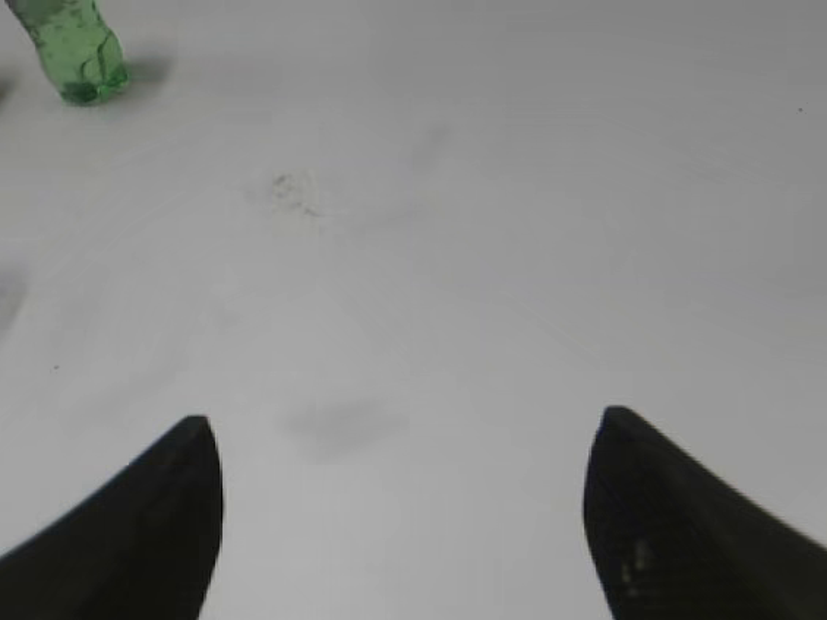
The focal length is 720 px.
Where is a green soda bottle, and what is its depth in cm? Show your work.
Pixel: (79, 51)
Opposite edges: (40, 57), (103, 23)
Size in pixels = √((103 - 40)² + (57 - 23)²) = 72 px
True size ≈ 5.2 cm
Distance = focal length · true size / size in pixels = 720 · 5.2 / 72 = 52.0 cm
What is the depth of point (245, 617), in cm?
32.2
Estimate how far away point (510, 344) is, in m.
0.392
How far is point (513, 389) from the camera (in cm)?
37.5
